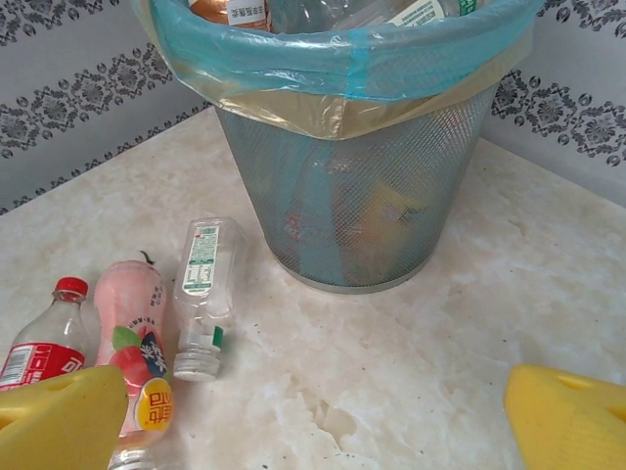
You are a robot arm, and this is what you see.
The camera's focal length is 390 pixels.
Relative to the red-labelled bottle at (51, 347), the brown bottle at (245, 14) is on the right in the image.
The horizontal direction the pink bottle at (129, 298) must move in the image to reach the brown bottle at (245, 14) is right.
Toward the brown bottle at (245, 14), the pink bottle at (129, 298) must move in the image in this vertical direction: up.
